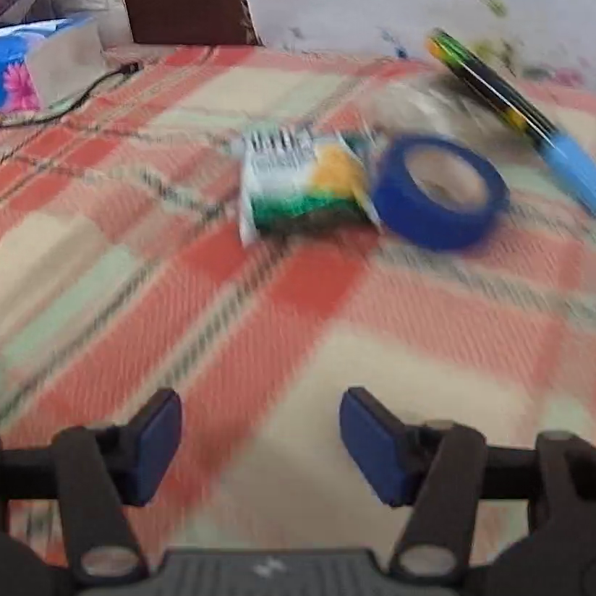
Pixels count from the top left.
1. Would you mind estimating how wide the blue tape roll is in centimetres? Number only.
5.2
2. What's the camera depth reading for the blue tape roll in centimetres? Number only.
19.7
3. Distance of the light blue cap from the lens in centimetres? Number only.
20.8
